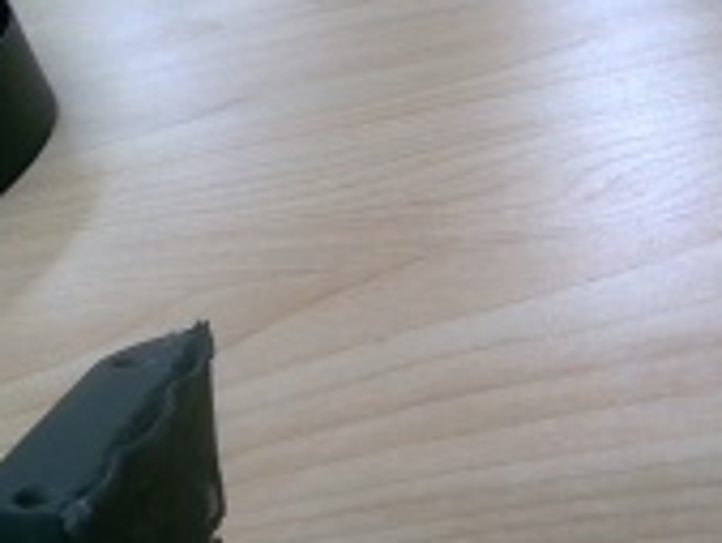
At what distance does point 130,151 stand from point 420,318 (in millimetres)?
135

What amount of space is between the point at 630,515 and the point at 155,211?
0.160 m

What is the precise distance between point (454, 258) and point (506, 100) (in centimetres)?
6.9

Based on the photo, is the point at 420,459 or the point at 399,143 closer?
the point at 420,459

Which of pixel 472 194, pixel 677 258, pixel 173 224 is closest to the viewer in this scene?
pixel 677 258

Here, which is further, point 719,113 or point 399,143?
point 399,143

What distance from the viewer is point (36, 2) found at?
432 millimetres

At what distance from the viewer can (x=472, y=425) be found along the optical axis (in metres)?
0.168

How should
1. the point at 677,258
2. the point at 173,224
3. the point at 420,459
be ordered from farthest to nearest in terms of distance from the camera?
the point at 173,224, the point at 677,258, the point at 420,459

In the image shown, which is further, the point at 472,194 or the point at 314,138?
the point at 314,138

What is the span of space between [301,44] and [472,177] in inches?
4.49

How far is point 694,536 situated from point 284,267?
0.384 feet

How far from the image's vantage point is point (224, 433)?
184 millimetres

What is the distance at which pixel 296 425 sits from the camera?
7.10 inches

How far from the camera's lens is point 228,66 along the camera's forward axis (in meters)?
0.323

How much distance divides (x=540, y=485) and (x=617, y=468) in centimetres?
1.3

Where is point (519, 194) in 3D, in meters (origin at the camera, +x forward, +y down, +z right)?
(0.220, -0.018, 0.038)

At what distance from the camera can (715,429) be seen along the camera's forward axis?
15.2 centimetres

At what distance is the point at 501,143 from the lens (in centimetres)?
24.0

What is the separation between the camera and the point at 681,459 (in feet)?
0.491

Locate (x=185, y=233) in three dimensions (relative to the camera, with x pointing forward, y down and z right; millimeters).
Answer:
(246, -9, -44)

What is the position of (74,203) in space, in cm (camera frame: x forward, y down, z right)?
(27.4, -1.9, -8.0)

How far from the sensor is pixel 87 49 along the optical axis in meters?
0.368
